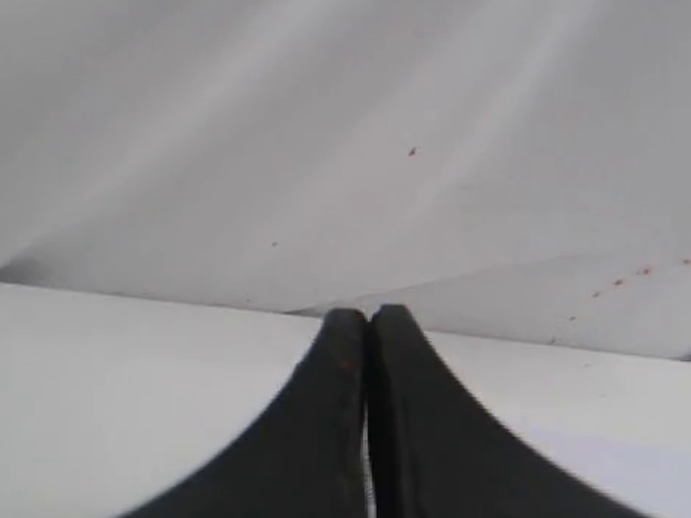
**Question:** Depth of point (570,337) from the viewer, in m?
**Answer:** 0.756

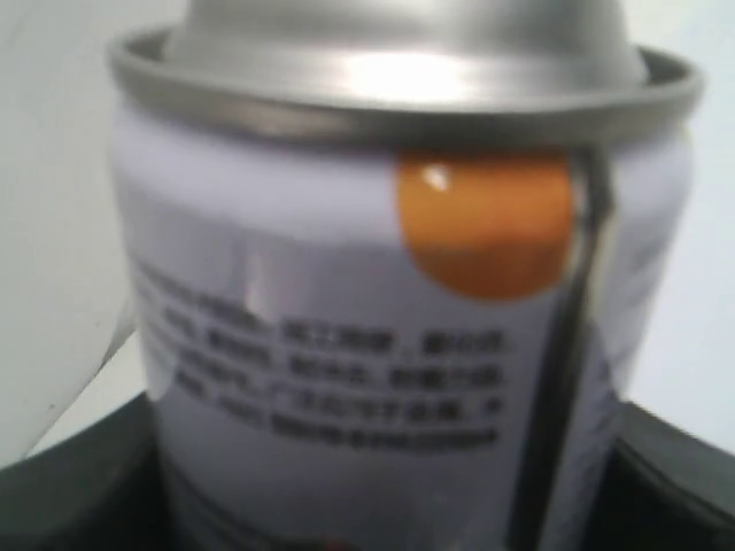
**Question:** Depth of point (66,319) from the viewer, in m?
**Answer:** 0.349

